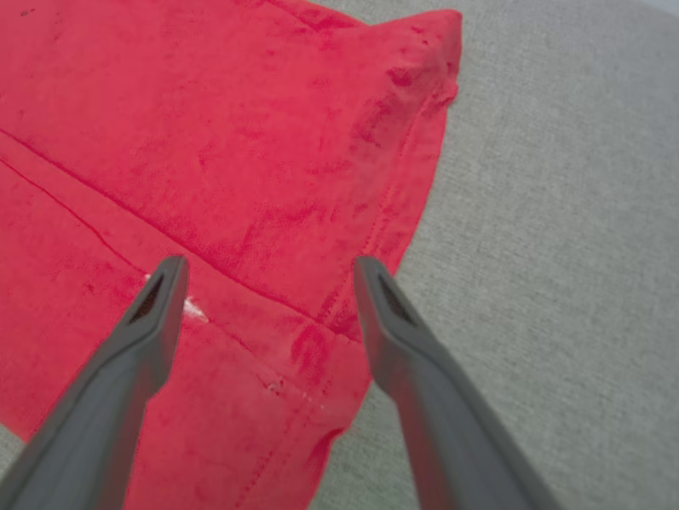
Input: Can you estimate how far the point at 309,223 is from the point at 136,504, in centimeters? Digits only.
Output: 12.0
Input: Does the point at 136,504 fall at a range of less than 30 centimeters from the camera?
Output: Yep
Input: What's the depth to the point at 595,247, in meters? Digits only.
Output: 0.201
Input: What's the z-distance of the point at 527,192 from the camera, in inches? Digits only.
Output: 8.0
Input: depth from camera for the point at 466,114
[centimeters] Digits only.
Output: 21.4
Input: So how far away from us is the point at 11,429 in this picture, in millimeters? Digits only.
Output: 131
